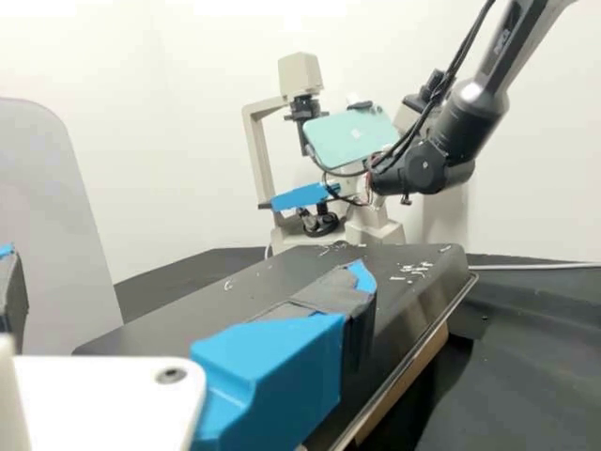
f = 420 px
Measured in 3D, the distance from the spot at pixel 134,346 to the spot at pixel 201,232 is 101.9 cm.
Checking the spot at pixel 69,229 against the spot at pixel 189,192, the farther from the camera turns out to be the spot at pixel 189,192.
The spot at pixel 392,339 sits 33.7 cm from the camera.
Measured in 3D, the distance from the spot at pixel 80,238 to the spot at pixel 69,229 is 1.3 cm.
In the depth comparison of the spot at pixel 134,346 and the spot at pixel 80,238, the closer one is the spot at pixel 134,346.
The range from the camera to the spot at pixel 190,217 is 133.5 cm.
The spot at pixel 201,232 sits 136.5 cm from the camera.
